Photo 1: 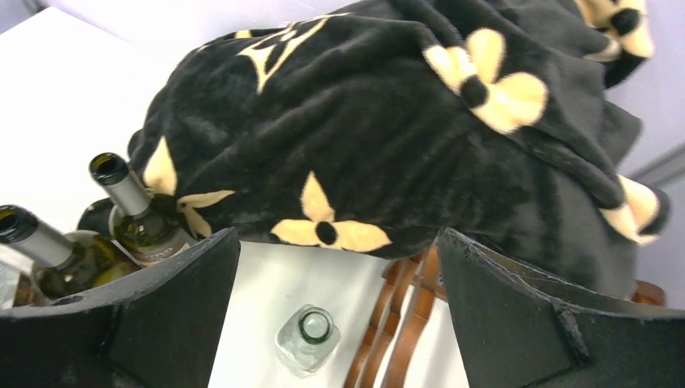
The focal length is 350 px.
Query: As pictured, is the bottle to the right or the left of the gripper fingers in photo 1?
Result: left
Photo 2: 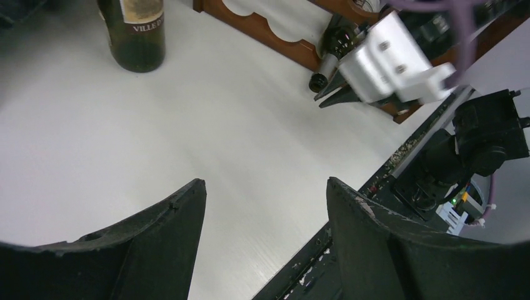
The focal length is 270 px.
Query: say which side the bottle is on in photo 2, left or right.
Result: left
